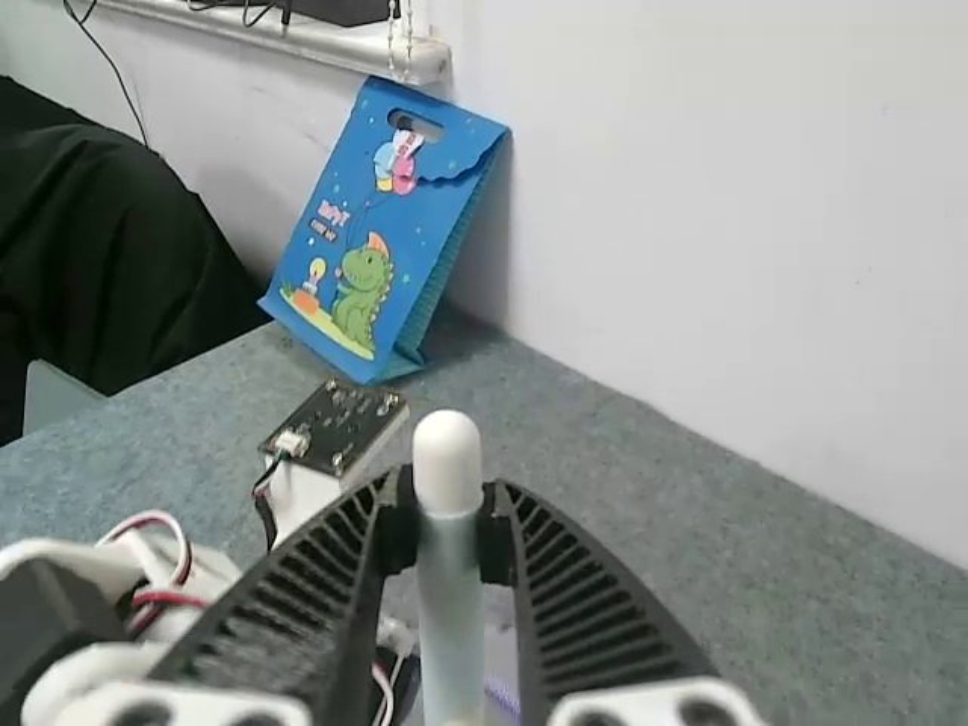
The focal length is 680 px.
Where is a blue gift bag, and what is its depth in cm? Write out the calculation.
Pixel: (386, 227)
Edges: (329, 362), (438, 99)
Apparent size = sqrt((438 - 329)^2 + (362 - 99)^2) = 285 px
Actual size ≈ 27.4 cm
Distance from the camera = focal length * actual size / apparent size = 680 * 27.4 / 285 = 65.4 cm
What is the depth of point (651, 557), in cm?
48.7
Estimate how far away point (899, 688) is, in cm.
41.2
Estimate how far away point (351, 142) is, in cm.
71.5
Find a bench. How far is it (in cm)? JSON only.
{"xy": [787, 607], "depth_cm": 45.7}
